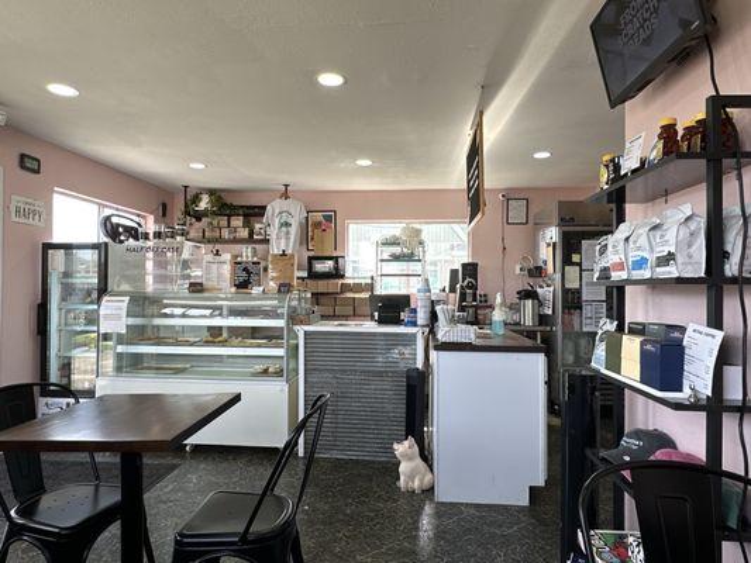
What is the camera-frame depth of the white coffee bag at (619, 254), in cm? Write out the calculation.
Opposite edges: (623, 222), (615, 280)
True size across the line of sight ≈ 19.5 cm
Size in pixels = √((623 - 615)² + (280 - 222)²) = 59 px
Focal length ≈ 460 px
Distance = focal length · true size / size in pixels = 460 · 19.5 / 59 = 152.0 cm
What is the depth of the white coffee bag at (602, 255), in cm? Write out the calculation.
Opposite edges: (602, 237), (602, 280)
True size across the line of sight ≈ 16.5 cm
Size in pixels = 280 - 237 = 43 px
Distance = focal length · true size / size in pixels = 460 · 16.5 / 43 = 176.5 cm
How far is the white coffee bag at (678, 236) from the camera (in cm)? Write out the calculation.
Opposite edges: (679, 205), (679, 276)
True size across the line of sight ≈ 19.3 cm
Size in pixels = 276 - 205 = 71 px
Distance = focal length · true size / size in pixels = 460 · 19.3 / 71 = 125.0 cm
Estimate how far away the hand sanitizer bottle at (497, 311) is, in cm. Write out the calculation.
Opposite edges: (499, 292), (498, 335)
True size across the line of sight ≈ 30.5 cm
Size in pixels = √((499 - 498)² + (335 - 292)²) = 43 px
Distance = focal length · true size / size in pixels = 460 · 30.5 / 43 = 326.3 cm
